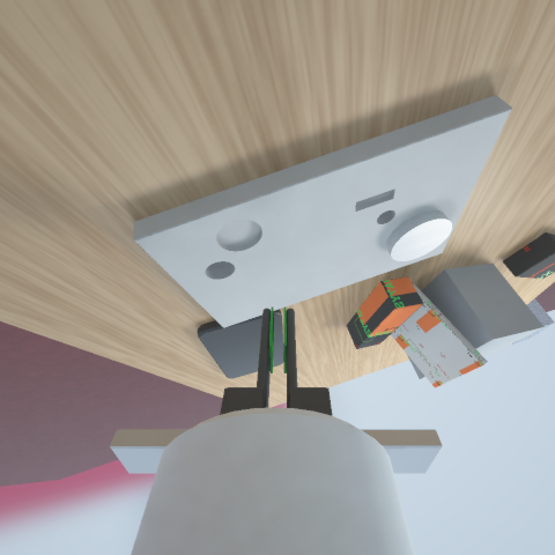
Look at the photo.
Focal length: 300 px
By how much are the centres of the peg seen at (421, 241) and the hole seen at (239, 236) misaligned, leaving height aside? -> about 12 cm
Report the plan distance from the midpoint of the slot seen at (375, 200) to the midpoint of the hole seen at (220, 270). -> about 9 cm
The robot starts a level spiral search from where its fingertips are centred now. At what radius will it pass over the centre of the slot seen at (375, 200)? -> about 7 cm
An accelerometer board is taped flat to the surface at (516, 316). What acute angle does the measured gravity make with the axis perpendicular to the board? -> about 90 degrees
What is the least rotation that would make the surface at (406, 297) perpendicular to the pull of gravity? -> about 90 degrees
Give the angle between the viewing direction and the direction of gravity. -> about 58 degrees
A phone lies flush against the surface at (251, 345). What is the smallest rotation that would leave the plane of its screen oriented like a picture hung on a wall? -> about 90 degrees
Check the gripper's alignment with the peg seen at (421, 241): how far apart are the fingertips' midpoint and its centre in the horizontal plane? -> about 10 cm
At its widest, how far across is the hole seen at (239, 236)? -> about 2 cm
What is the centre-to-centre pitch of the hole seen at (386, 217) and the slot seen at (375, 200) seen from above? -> about 2 cm
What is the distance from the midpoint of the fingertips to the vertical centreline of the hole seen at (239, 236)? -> about 3 cm
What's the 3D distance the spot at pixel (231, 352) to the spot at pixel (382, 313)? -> about 14 cm
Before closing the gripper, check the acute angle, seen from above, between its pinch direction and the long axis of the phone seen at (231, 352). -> about 89 degrees
